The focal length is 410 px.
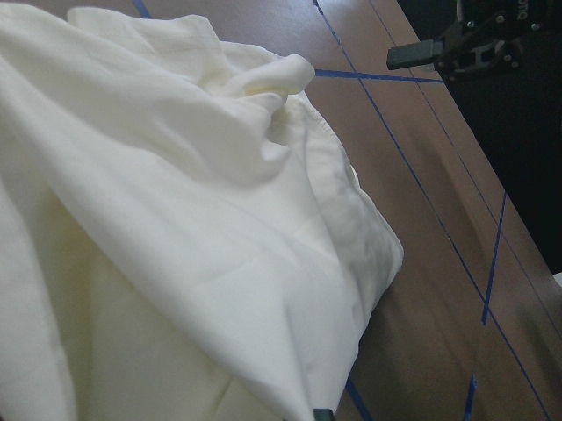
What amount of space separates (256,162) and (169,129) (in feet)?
0.205

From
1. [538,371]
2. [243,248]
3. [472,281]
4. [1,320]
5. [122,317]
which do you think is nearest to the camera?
[1,320]

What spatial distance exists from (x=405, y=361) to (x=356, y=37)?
0.567 meters

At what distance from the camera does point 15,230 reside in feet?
0.484

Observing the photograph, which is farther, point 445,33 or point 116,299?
point 445,33

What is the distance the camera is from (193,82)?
0.246 meters

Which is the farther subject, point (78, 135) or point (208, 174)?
point (208, 174)

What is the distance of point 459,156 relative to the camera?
94.8 centimetres

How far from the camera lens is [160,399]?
16.1 centimetres

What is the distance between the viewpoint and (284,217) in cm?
24.8

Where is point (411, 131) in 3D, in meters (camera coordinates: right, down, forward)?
(0.228, -0.144, 0.717)

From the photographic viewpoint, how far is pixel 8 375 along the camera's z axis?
132 mm

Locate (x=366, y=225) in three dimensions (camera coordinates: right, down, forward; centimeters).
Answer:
(7.1, 1.1, 34.2)

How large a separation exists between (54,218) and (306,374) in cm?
11.8

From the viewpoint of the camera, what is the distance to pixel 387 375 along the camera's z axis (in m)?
0.325

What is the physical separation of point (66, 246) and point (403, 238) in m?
0.389

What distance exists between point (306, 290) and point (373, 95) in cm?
50.9

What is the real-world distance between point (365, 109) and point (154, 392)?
50.1cm

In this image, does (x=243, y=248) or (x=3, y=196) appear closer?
(x=3, y=196)

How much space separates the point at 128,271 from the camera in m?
0.156

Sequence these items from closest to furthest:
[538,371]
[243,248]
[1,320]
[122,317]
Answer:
[1,320]
[122,317]
[243,248]
[538,371]

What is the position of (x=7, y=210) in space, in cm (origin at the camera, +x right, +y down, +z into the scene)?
(-9.9, -0.1, 14.7)

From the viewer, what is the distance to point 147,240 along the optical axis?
15.7cm
